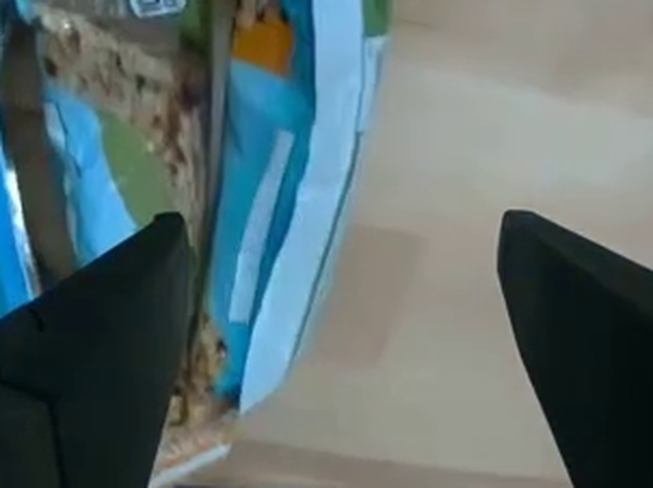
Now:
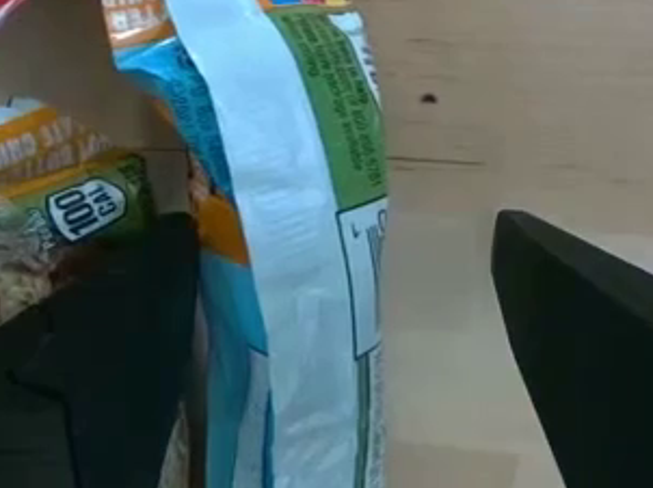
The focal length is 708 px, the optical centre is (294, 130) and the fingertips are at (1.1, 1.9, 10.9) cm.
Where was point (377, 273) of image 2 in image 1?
[376, 86]
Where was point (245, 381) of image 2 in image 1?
[268, 147]
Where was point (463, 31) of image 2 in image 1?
out of view
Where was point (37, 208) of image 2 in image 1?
out of view
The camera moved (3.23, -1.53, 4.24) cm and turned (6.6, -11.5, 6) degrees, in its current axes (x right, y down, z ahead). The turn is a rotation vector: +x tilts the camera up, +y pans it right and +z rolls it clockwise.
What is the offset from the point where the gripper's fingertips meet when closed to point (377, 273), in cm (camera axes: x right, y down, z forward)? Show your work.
In image 1: (376, 86)
Lens distortion: small
Without the rotation = (376, 86) rotated by (-6.6, 11.5, -6) degrees = (524, 151)
Shift in x = 524 - 377 = 147 px
Pixels from centre = 524 - 294 = 230 px
Depth = (focal length * move right - pixels from centre * move ahead) / shift = (708 * 3.23 - 230 * 4.24) / 147 = (2286.84 - 975.2) / 147 = 1311.64 / 147 = 8.9 cm
Right of the camera = (x - centre x) * depth / focal length = (377 - 294) * 8.9 / 708 = 1.0 cm
Down from the camera = (y - centre y) * depth / focal length = (273 - 130) * 8.9 / 708 = 1.8 cm
Offset = (right, down, depth) - fingertips = (1.0, 1.8, 8.9) - (1.1, 1.9, 10.9) = (-0.1, -0.1, -2.0) cm
Would the fingertips close on that exact spot? yes
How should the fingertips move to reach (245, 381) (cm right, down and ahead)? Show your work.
In image 1: (268, 147)
Lens distortion: small
Without the rotation = (268, 147) rotated by (-6.6, 11.5, -6) degrees = (418, 225)
Shift in x = 418 - 245 = 173 px
Pixels from centre = 418 - 294 = 124 px
Depth = (focal length * move right - pixels from centre * move ahead) / shift = (708 * 3.23 - 124 * 4.24) / 173 = (2286.84 - 525.76) / 173 = 1761.08 / 173 = 10.2 cm
Right of the camera = (x - centre x) * depth / focal length = (245 - 294) * 10.2 / 708 = -0.7 cm
Down from the camera = (y - centre y) * depth / focal length = (381 - 130) * 10.2 / 708 = 3.6 cm
Offset = (right, down, depth) - fingertips = (-0.7, 3.6, 10.2) - (1.1, 1.9, 10.9) = (-1.8, 1.7, -0.7) cm
Would the fingertips close on that exact spot? maybe
